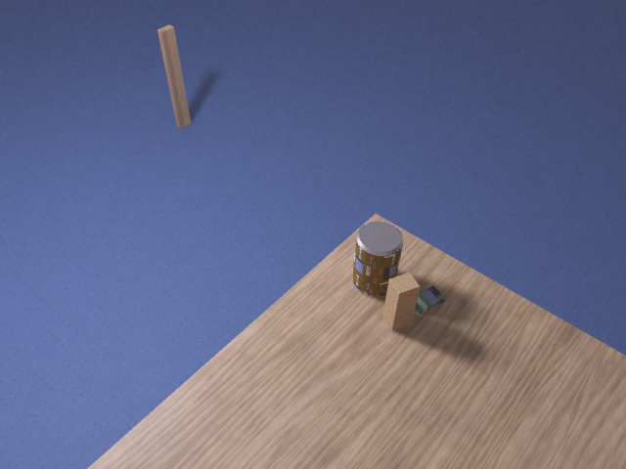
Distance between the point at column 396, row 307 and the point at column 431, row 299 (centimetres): 10
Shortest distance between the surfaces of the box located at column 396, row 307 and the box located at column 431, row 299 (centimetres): 2
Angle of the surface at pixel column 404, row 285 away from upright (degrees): 89
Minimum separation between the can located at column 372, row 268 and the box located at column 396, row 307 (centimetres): 4
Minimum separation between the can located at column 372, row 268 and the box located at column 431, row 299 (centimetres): 3
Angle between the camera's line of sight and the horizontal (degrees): 46
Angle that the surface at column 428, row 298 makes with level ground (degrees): 1
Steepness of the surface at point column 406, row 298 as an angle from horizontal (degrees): 90
